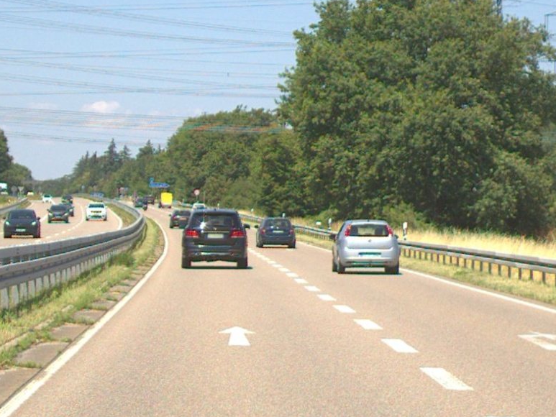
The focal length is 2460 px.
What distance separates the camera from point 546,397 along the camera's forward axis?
70.0 ft

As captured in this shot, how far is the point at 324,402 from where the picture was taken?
20.4 metres

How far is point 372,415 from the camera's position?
19.1 m

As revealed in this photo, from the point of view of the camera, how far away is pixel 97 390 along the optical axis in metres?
21.4

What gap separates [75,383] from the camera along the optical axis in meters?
22.2

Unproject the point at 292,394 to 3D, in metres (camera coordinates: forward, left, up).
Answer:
(21.29, -0.12, -1.60)

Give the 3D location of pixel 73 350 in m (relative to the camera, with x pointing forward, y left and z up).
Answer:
(27.64, 2.29, -1.58)

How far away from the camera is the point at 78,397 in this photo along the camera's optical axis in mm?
20413

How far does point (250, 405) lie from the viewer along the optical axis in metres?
19.8

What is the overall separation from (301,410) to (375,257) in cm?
4591

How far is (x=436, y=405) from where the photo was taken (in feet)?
65.7

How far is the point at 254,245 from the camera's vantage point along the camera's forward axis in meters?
70.0

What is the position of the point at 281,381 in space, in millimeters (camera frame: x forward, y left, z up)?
(22863, -31, -1595)
